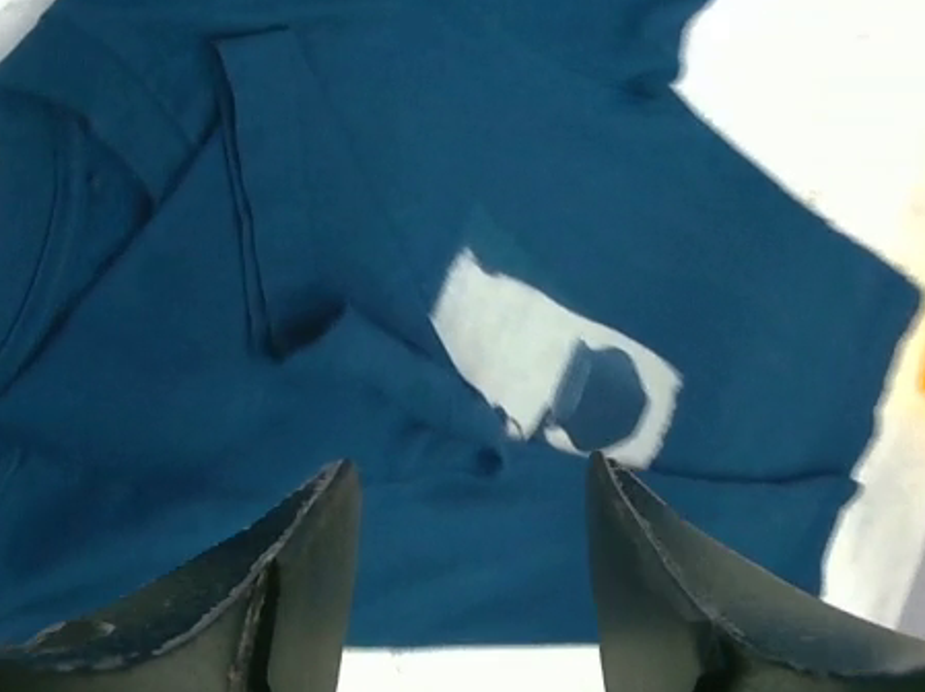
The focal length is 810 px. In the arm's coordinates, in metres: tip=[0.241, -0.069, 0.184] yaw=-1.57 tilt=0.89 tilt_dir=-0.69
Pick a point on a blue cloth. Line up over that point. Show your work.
Blue cloth: at (357, 186)
Where the gripper would land: (167, 339)
Gap right in the image ≈ 0.076 m
Gap up in the image ≈ 0.052 m
Image right, in the arm's axes = (cos(yaw), sin(yaw)) = (cos(-1.57), sin(-1.57)) = (0.001, -1.000)
Image up, in the arm's axes = (-sin(yaw), cos(yaw)) = (1.000, 0.001)
Move = gap right × image right + gap up × image up = 0.076 × (0.001, -1.000) + 0.052 × (1.000, 0.001) = (0.052, -0.076) m
New position = tip + move = (0.241, -0.069) + (0.052, -0.076) = (0.293, -0.145) m
Length of the move = √(0.052² + (-0.076)²) = 0.092 m
Already lined up (within 0.02 m)? 0.092 ≥ 0.02, so no
